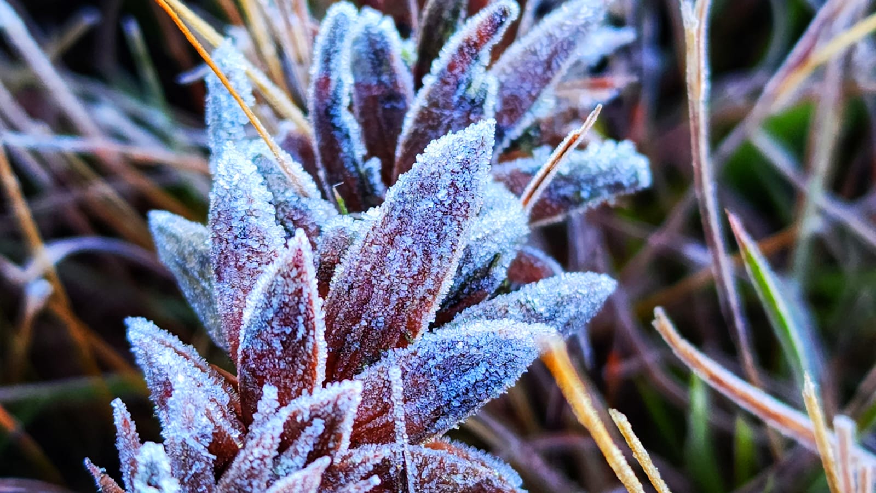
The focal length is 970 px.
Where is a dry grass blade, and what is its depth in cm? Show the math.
Location: (555, 161)
Opposite edges: (523, 208), (601, 104)
Span in pixels = sqrt((601 - 523)**2 + (208 - 104)**2) = 130 px
Actual span ~ 1.1 cm
Distance from the camera = focal length * actual span / span in pixels = 970 * 1.1 / 130 = 8.2 cm
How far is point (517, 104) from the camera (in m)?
0.089
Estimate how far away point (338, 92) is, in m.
0.083
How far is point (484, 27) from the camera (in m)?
0.081
